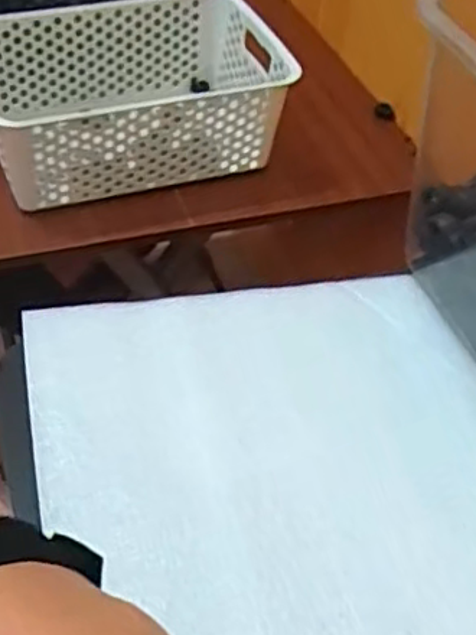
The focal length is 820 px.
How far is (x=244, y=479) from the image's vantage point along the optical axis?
36.1 cm

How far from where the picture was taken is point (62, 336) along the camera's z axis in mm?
402

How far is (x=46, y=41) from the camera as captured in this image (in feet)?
2.907

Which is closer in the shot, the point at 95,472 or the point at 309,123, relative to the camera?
the point at 95,472

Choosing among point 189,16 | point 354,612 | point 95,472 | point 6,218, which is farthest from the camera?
point 189,16

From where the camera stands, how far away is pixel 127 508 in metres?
0.345

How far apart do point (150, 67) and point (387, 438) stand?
68.6 cm

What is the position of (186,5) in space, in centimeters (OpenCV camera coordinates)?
(-5.8, -34.9, 91.5)

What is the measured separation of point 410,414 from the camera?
15.56 inches

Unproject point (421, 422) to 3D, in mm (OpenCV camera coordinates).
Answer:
(86, 49, 393)

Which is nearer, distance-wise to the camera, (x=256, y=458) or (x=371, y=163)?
(x=256, y=458)

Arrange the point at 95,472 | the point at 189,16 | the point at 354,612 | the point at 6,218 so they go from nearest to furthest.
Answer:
the point at 354,612
the point at 95,472
the point at 6,218
the point at 189,16

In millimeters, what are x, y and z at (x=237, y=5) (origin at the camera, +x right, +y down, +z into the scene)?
(-1, -346, 911)

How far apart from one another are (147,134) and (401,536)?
21.11 inches

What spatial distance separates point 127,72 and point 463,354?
0.645 meters

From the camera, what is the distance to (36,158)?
0.759 m

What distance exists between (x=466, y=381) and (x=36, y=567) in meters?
0.256

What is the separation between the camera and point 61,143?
756mm

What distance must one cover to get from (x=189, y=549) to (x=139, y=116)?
517 millimetres

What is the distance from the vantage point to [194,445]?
36.8 centimetres

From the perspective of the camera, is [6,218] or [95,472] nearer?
[95,472]

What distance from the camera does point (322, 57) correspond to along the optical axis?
1044mm

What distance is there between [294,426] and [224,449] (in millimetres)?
35
